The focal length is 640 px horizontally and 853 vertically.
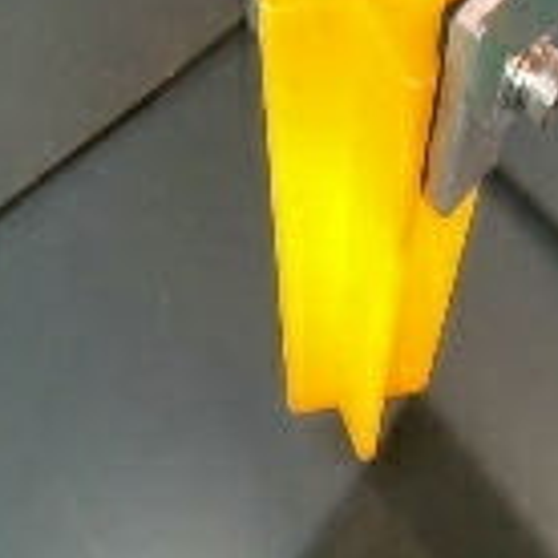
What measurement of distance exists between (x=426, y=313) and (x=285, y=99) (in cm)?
7.8

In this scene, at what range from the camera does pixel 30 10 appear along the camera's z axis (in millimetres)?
337

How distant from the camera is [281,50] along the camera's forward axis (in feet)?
0.452

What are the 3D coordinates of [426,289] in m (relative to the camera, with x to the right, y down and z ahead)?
(0.044, 0.002, 0.186)

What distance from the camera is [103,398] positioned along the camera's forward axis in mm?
312

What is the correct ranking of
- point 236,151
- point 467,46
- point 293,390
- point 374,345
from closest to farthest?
point 467,46 → point 374,345 → point 293,390 → point 236,151

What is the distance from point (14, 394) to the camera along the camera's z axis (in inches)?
12.36

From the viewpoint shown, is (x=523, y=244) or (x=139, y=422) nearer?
(x=139, y=422)

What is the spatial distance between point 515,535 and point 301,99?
0.620ft

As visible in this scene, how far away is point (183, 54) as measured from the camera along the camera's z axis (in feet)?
1.247

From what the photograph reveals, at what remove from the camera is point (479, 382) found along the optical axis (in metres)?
0.309

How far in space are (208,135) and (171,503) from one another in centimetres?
15.8

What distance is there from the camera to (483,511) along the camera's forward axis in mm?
269

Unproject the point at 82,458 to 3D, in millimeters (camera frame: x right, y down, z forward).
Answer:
(-89, 61, 301)

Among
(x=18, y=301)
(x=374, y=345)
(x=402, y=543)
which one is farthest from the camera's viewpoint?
(x=18, y=301)

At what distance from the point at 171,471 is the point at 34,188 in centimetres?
14.8

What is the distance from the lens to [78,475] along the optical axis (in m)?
0.299

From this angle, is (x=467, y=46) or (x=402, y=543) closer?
(x=467, y=46)

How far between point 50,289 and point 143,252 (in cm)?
4.8

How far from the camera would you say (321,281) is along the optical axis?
7.64 inches

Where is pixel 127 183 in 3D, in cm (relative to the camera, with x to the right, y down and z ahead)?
(-8.4, -4.0, 35.8)

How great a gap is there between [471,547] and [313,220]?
146 mm

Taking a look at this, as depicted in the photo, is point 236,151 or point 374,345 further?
point 236,151
